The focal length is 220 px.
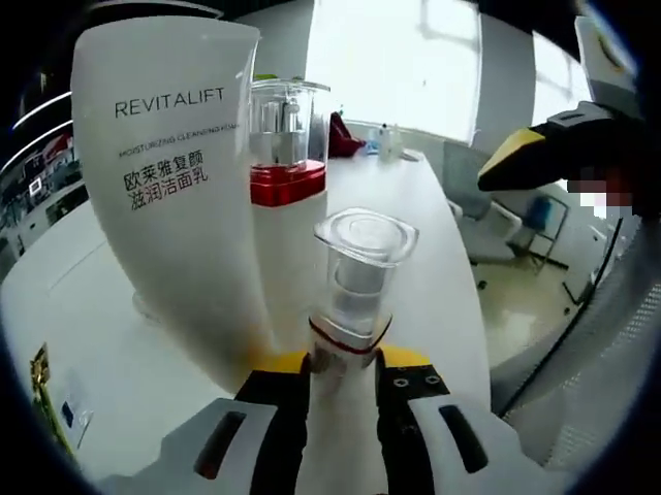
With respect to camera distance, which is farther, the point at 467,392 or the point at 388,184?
the point at 388,184

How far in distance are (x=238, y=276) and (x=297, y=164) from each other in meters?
0.05

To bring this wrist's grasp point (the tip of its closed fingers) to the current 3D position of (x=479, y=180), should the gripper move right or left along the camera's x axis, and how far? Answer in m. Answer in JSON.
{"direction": "right", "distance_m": 0.070}

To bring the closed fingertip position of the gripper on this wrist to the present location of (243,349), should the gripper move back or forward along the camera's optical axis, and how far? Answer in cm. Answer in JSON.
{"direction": "back", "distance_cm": 4.3}

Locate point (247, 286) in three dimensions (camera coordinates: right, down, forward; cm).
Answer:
(-3.2, 1.4, 7.4)

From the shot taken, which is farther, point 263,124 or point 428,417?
point 263,124

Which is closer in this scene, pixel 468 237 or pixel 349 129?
pixel 468 237

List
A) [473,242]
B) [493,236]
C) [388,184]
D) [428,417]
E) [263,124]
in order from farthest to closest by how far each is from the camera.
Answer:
[493,236] → [473,242] → [388,184] → [263,124] → [428,417]

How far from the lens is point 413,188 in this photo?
54.7cm

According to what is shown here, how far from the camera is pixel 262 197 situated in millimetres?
77

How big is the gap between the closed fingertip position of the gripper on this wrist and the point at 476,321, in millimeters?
162

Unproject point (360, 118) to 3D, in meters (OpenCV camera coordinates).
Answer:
(0.260, -1.297, 1.916)

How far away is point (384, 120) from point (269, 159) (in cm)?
222.5

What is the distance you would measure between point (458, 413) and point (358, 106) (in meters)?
2.33

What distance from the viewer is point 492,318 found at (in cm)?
105.6

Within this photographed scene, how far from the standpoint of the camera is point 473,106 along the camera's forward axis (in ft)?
4.82

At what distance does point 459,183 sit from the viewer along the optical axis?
1187 mm

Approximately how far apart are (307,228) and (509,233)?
156.0cm

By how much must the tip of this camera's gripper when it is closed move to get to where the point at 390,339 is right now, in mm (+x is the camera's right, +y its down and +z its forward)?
(49, 27, 42)

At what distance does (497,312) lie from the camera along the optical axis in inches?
42.97

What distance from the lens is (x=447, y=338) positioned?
0.546 feet

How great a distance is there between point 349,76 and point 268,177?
2335 millimetres

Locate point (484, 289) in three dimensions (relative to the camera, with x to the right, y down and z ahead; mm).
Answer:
(1077, 304, 1285)

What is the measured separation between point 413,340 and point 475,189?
4.679 feet

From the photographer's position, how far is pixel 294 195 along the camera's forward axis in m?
0.08

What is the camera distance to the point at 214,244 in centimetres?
5.7

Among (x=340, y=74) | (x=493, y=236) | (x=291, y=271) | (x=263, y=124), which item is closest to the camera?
(x=263, y=124)
